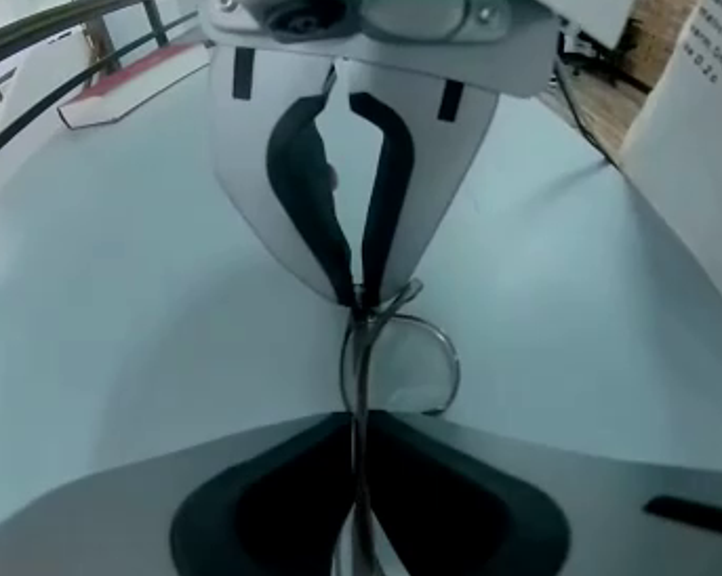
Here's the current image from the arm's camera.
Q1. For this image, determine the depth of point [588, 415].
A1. 0.119 metres.

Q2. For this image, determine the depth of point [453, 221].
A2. 0.195 metres.

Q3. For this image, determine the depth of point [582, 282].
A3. 0.161 metres.

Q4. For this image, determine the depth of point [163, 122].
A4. 0.355 metres.

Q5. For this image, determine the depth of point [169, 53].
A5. 0.480 metres.

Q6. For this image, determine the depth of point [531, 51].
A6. 0.087 metres.

